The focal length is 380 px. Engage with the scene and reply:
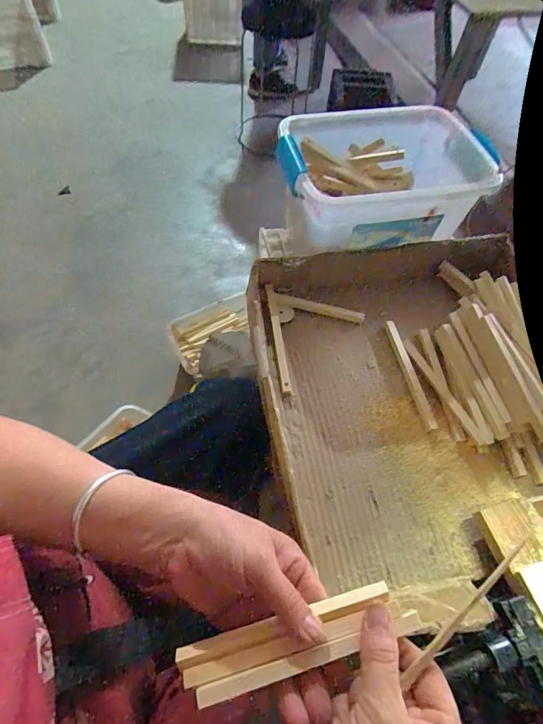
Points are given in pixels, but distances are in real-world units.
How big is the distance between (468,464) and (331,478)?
16.4 cm

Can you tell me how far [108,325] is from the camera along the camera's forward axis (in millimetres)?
1269

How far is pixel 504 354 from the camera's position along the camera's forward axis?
47.2cm

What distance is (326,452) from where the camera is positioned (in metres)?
0.446

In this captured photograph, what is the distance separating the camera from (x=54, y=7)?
2.015 metres

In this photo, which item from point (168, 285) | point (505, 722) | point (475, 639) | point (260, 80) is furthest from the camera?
point (260, 80)

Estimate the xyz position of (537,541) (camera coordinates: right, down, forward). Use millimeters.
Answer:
(268, 181, 386)

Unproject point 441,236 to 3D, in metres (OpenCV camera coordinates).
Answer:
(0.254, -0.187, 0.572)

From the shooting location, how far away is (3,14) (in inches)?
66.88

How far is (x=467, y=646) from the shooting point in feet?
1.145

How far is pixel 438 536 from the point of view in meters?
0.414

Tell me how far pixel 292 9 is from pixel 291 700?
284.4cm

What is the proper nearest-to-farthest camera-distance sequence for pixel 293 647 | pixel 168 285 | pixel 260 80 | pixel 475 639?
pixel 293 647, pixel 475 639, pixel 168 285, pixel 260 80

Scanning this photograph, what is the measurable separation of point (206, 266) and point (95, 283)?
384 mm

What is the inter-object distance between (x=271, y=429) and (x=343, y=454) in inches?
3.71

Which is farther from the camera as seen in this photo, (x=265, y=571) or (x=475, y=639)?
(x=475, y=639)

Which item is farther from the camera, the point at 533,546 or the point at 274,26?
the point at 274,26

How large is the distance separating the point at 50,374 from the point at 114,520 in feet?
3.467

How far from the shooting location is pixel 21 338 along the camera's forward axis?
3.873 feet

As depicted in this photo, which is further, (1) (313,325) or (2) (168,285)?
(2) (168,285)

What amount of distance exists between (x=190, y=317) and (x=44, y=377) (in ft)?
1.614

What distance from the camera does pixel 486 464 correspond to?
44.9 centimetres

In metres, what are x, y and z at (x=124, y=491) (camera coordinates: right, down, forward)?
(-0.118, 0.104, 0.307)
